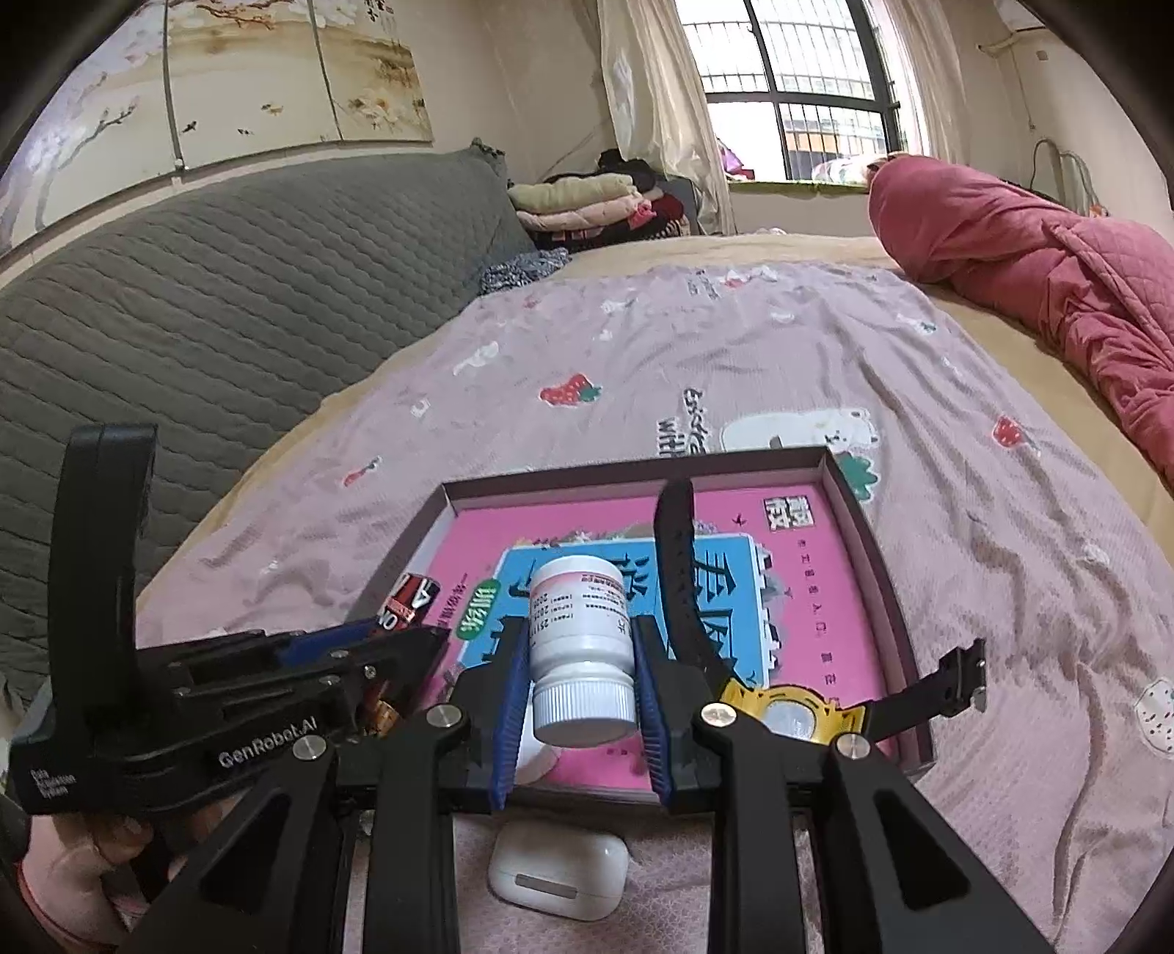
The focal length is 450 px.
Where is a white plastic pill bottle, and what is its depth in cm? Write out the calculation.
Location: (581, 646)
Endpoints: (529, 654), (633, 648)
Span in pixels = sqrt((633 - 529)^2 + (654 - 648)^2) = 104 px
True span ≈ 2.5 cm
Distance from the camera = focal length * true span / span in pixels = 450 * 2.5 / 104 = 10.8 cm
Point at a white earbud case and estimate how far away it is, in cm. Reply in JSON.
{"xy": [559, 873], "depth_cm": 14.2}
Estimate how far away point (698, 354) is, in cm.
51.3
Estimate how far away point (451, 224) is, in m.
1.145
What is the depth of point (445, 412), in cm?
54.6
